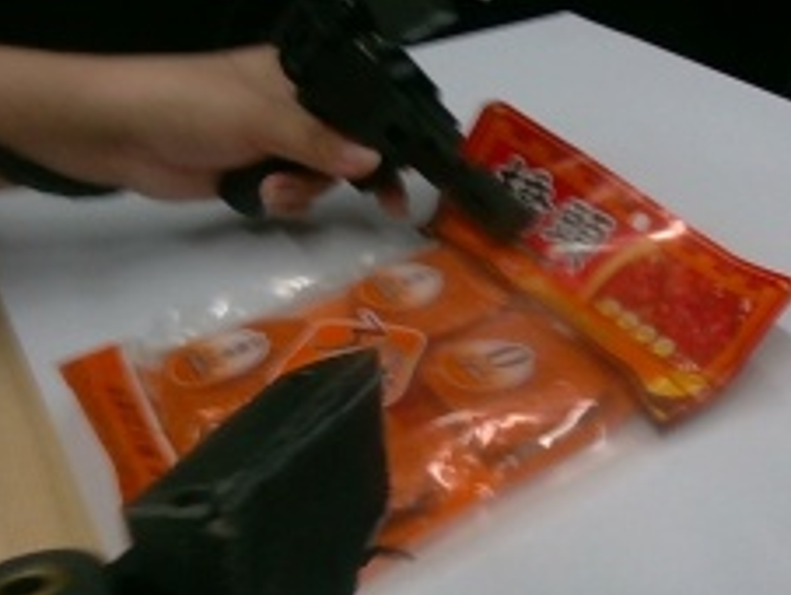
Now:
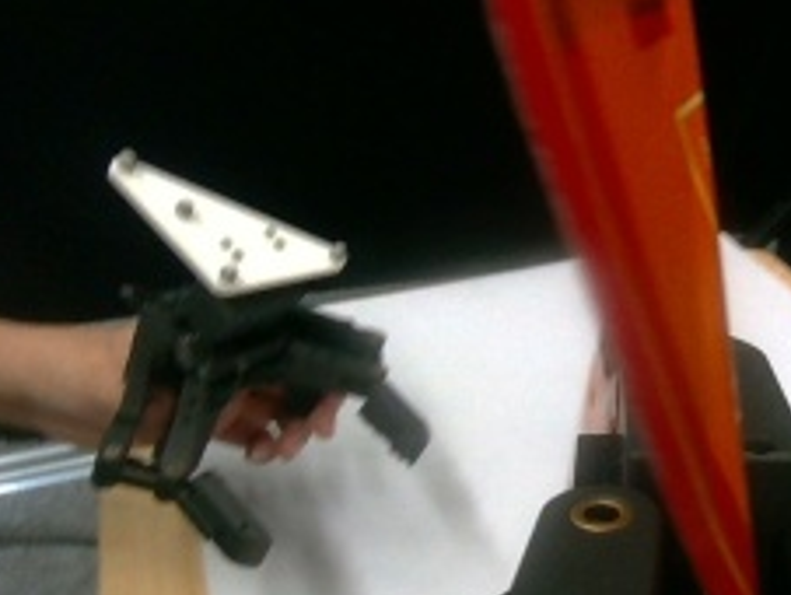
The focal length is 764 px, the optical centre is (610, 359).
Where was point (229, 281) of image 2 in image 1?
moved
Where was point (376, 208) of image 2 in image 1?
hidden
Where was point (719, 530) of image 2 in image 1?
moved
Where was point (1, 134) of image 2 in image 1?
out of view
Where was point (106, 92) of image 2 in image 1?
out of view
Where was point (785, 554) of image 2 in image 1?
on the gripper
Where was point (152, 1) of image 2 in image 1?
out of view
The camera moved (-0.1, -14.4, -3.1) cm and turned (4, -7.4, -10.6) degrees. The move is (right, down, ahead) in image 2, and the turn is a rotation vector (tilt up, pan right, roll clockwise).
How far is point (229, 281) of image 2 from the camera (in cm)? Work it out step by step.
In image 1: it moved, so can't triangulate
Estimated depth ≈ 30.6 cm
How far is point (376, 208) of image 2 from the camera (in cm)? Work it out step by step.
In image 1: hidden, so can't triangulate
Estimated depth ≈ 112.3 cm
